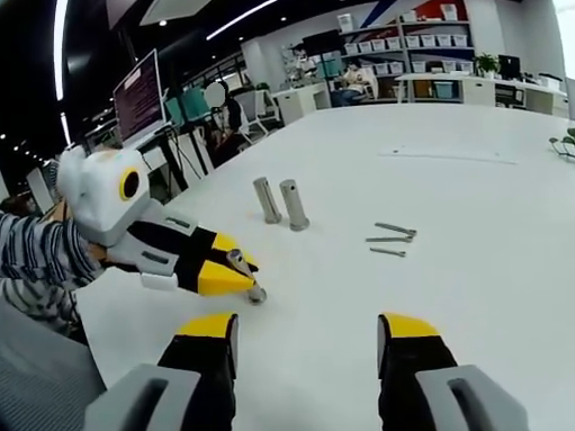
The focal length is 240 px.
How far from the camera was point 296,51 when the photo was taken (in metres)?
4.71

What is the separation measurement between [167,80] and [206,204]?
1.70m

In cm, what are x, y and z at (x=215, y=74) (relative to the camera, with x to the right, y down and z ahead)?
(-190.8, -365.7, 525.2)

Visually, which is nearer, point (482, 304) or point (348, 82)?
point (482, 304)

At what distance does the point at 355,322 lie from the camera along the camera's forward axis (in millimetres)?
178

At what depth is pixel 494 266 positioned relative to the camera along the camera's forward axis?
16.4 centimetres

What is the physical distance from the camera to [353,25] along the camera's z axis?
3.86m

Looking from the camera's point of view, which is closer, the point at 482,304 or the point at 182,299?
the point at 482,304

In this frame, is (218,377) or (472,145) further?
(472,145)

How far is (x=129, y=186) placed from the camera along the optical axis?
0.16m

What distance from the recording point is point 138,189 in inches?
7.06

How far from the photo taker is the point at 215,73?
5.34 m

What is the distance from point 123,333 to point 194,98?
1827 mm

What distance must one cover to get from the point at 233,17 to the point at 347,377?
5609mm

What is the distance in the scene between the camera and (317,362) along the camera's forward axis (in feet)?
0.51

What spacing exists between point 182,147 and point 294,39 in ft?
15.97

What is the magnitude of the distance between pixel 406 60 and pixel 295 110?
2.74 meters

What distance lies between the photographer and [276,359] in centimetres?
16.8

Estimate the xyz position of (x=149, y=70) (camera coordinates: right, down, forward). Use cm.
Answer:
(-41.5, -42.6, 52.1)

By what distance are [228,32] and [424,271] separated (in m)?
6.33

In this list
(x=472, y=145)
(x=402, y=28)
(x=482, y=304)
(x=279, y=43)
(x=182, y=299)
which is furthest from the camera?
(x=279, y=43)

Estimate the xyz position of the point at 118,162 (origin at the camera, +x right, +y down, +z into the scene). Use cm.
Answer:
(-13.3, -4.1, 15.0)

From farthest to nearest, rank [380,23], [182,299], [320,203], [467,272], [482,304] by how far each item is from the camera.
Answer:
[380,23], [320,203], [182,299], [467,272], [482,304]
